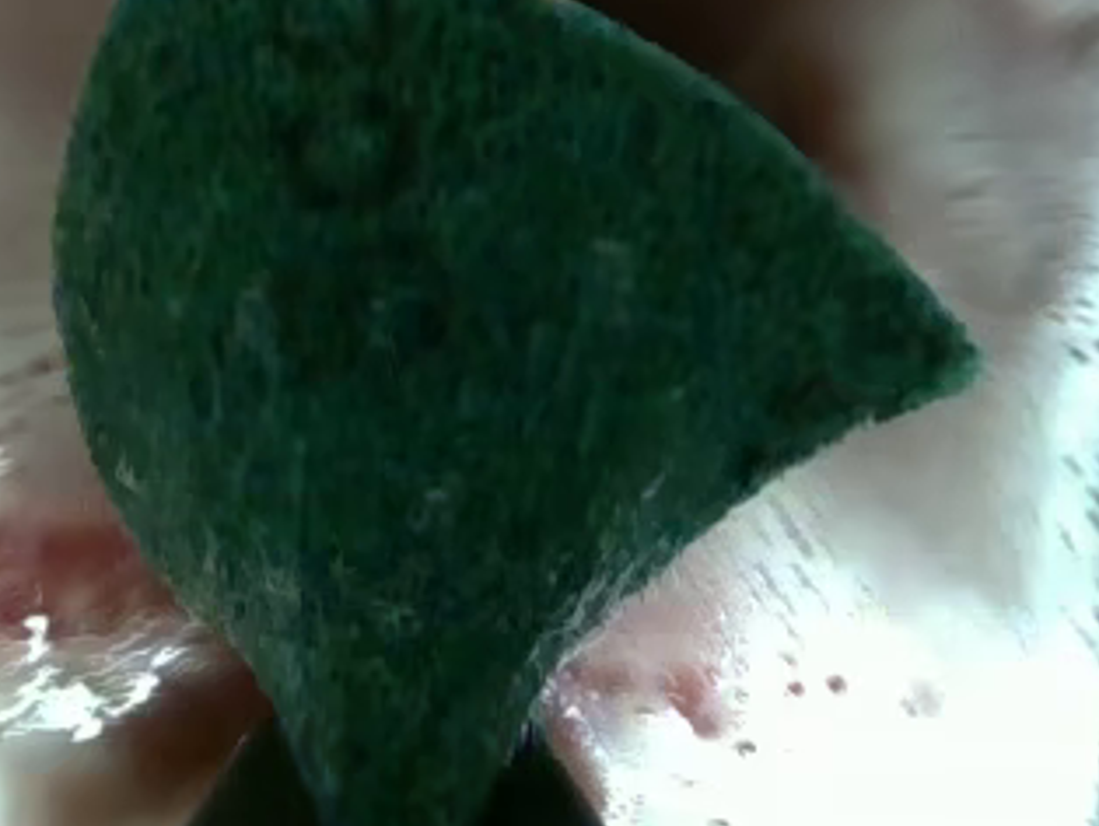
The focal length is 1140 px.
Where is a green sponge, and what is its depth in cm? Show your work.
Position in the image: (481, 302)
Opposite edges: (189, 605), (653, 48)
Apparent size = sqrt((653 - 189)^2 + (605 - 48)^2) = 725 px
Physical size ≈ 5.3 cm
Depth = focal length * physical size / apparent size = 1140 * 5.3 / 725 = 8.3 cm
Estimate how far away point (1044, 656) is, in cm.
10.7
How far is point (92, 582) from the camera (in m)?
0.107
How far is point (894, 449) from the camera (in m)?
0.104
